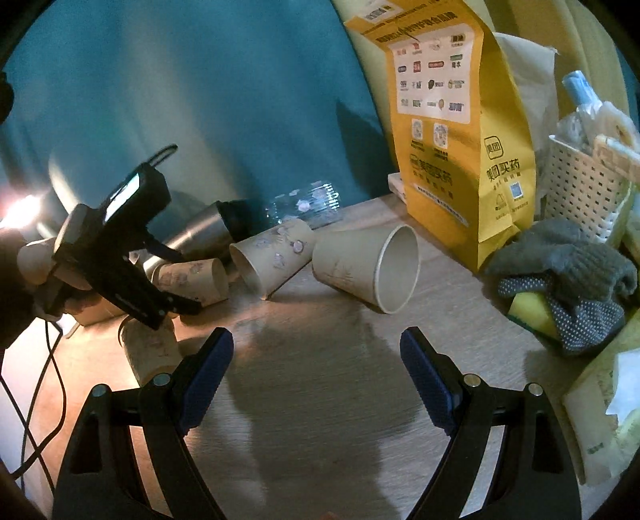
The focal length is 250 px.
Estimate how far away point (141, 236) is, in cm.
22.5
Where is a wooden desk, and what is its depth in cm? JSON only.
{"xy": [320, 380], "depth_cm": 17.4}
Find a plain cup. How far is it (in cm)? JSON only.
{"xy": [368, 268], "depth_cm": 17.6}
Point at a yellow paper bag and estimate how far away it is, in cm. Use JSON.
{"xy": [452, 132], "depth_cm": 15.3}
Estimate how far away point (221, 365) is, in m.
0.096
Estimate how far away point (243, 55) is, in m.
0.237
